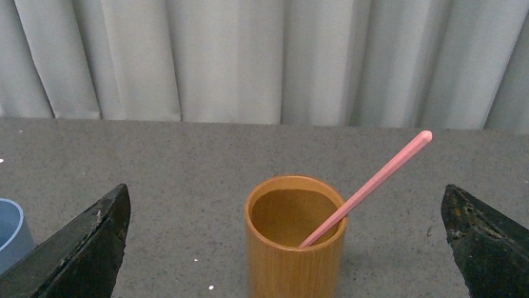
Input: To get my fingers lined up with the tan-orange holder seen at (293, 257), which way and how far do I move sideways in centimeters?
Output: 2.5 centimeters to the right.
Input: What vertical jog, in the gripper's frame, puts the fingertips in line with the tan-orange holder seen at (293, 257) in centimeters?
Output: 16.4 centimeters down.
Input: Along the gripper's forward direction, how far do the fingertips have left to the tan-orange holder seen at (293, 257) in centimeters?
Output: Approx. 11.1 centimeters.
